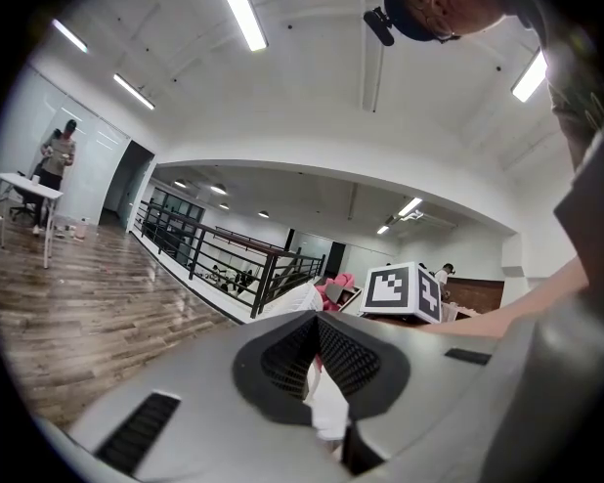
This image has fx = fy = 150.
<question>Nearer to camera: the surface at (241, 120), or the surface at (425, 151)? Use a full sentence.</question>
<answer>Between the surface at (425, 151) and the surface at (241, 120), the nearer to the camera turns out to be the surface at (425, 151).</answer>
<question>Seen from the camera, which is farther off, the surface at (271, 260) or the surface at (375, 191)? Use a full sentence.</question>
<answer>Between the surface at (271, 260) and the surface at (375, 191), the one lying at greater depth is the surface at (375, 191).</answer>
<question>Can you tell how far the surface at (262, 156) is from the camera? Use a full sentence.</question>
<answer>In this image, the depth of the surface at (262, 156) is roughly 1.95 m.</answer>
